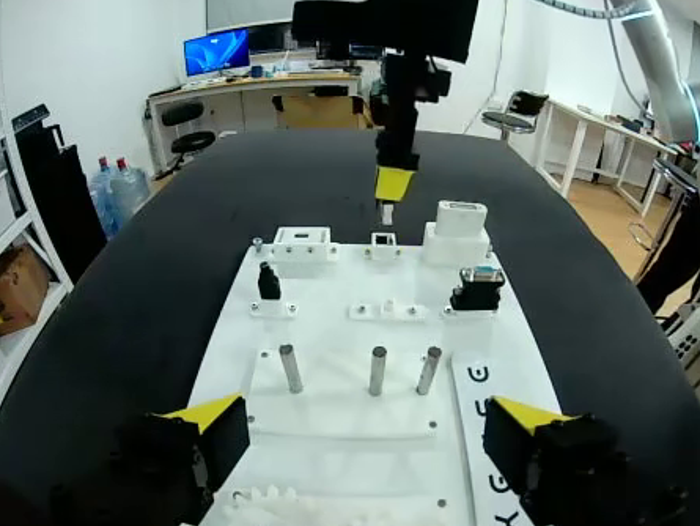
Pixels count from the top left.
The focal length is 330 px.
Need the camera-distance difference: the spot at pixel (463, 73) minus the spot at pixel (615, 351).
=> 2.123 meters
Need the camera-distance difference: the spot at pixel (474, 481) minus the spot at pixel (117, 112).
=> -1.634 meters
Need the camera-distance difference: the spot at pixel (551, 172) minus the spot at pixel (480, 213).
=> 2.190 meters
